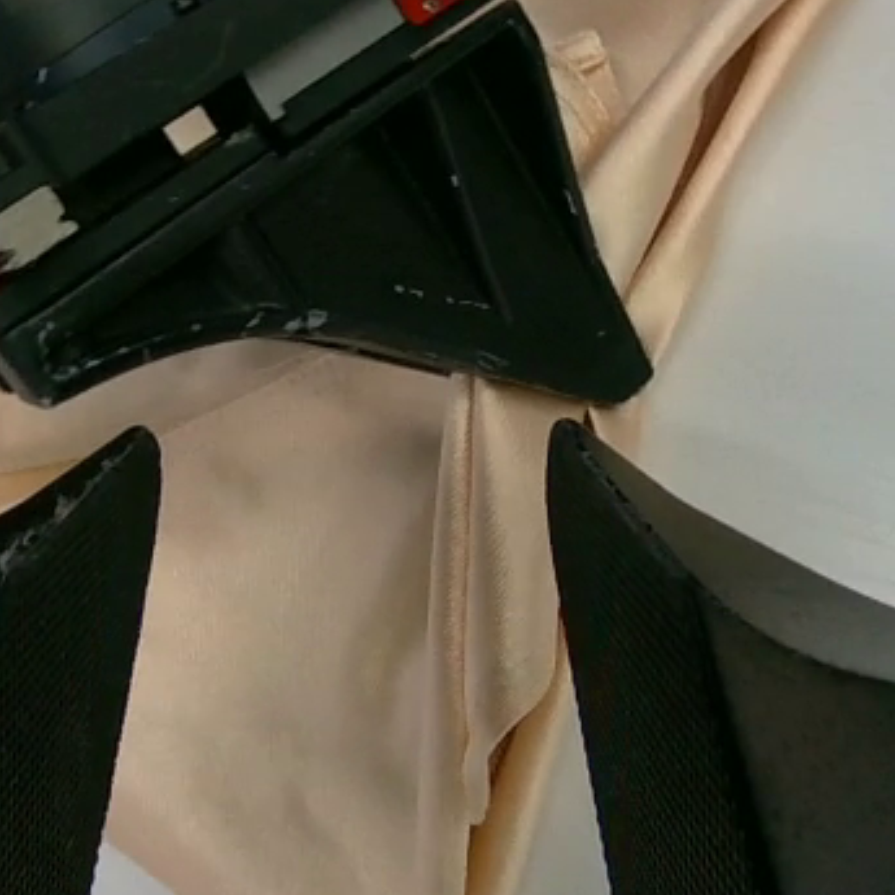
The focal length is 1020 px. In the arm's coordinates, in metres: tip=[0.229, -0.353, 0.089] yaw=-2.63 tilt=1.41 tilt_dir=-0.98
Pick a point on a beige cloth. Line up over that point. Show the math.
Beige cloth: pixel (354, 691)
Going straight down, the gripper lands at: (449, 530)
Offset right in the image ~ -0.035 m
Offset up in the image ~ -0.020 m
Image right, in the arm's axes = (cos(yaw), sin(yaw)) = (cos(-2.63), sin(-2.63)) = (-0.872, -0.490)
Image up, in the arm's axes = (-sin(yaw), cos(yaw)) = (0.490, -0.872)
Move = offset right * image right + offset up * image up = -0.035 * (-0.872, -0.490) + (-0.020) * (0.490, -0.872) = (0.021, 0.035) m
New position = tip + move = (0.229, -0.353) + (0.021, 0.035) = (0.250, -0.318) m
Distance to move = sqrt(0.021**2 + 0.035**2) = 0.041 m
Lined up to begin with (within 0.02 m)? 0.041 >= 0.02, so no
